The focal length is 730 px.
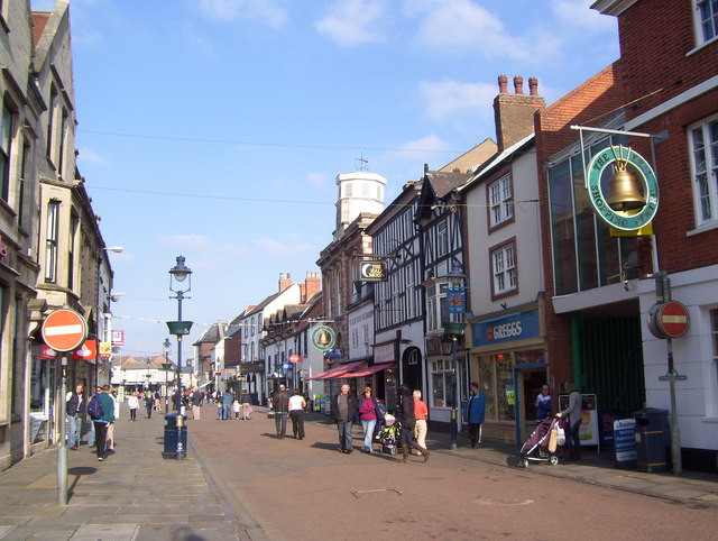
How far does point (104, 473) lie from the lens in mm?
14953

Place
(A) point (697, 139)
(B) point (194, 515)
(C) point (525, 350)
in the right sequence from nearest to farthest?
(B) point (194, 515)
(A) point (697, 139)
(C) point (525, 350)

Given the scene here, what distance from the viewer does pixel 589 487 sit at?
1234 centimetres

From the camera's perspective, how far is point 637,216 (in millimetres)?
13320

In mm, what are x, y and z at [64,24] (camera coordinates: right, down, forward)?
(-8193, -6851, 20375)

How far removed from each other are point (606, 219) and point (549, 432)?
460 cm

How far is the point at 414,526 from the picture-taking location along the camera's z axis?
9164 mm

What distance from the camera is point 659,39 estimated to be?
1415 cm

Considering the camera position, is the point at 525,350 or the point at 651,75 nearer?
the point at 651,75

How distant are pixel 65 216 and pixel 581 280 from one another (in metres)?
13.3

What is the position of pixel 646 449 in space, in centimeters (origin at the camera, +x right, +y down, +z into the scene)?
(527, 328, 1341)

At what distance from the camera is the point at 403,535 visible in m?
8.64

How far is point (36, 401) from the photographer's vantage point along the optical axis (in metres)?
18.8

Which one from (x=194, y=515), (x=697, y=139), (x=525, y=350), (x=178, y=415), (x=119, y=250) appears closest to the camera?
(x=194, y=515)

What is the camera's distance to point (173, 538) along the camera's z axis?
8.54 metres

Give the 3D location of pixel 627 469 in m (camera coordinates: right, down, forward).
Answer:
(5.14, 3.81, 14.01)

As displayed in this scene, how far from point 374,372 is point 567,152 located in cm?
1760

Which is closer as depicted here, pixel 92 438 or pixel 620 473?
pixel 620 473

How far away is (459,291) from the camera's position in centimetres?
2439

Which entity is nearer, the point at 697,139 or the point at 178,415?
the point at 697,139

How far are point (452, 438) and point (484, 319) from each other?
4737 mm

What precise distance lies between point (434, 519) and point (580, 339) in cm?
1071

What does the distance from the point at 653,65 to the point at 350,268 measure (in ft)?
97.8
